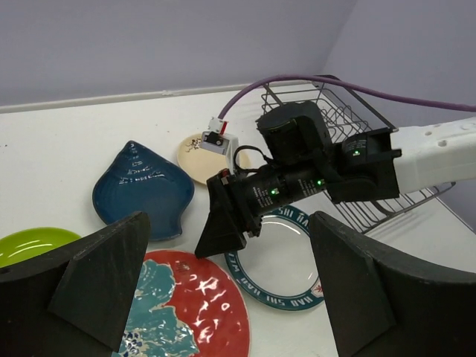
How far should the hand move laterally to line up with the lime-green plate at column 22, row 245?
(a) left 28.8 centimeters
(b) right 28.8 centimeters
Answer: (a)
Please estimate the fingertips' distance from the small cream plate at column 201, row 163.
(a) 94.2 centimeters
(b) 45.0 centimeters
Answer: (b)
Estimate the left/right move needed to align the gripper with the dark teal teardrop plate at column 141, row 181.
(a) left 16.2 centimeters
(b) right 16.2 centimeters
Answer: (a)
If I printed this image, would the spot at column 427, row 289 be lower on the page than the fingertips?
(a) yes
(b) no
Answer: (a)
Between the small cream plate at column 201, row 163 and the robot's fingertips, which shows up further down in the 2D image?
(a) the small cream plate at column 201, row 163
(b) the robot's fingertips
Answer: (b)
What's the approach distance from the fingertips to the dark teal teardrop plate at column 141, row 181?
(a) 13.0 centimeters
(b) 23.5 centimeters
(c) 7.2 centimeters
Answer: (b)
